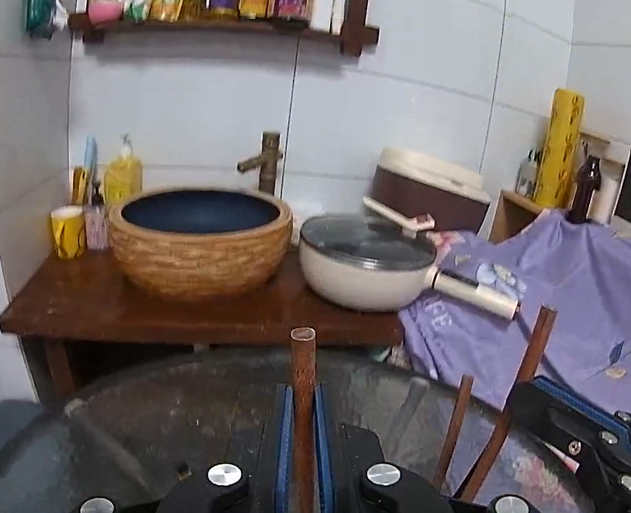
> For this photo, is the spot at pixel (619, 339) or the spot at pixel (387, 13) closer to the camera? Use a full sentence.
The spot at pixel (619, 339) and the spot at pixel (387, 13) differ in depth, and the closer of them is the spot at pixel (619, 339).
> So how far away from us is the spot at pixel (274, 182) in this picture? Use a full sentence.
Looking through the camera, the spot at pixel (274, 182) is about 102.1 cm away.
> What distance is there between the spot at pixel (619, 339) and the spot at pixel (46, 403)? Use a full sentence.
Going straight from the spot at pixel (619, 339) to the spot at pixel (46, 403) covers 129.8 cm.
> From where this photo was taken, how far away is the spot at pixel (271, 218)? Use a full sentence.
The depth at the spot at pixel (271, 218) is 90.1 cm.
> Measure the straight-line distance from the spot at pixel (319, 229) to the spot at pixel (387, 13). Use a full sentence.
The spot at pixel (387, 13) lies at a distance from the spot at pixel (319, 229) of about 64.6 cm.
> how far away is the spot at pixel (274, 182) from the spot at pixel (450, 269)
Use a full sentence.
The Euclidean distance from the spot at pixel (450, 269) to the spot at pixel (274, 182) measures 47.9 cm.
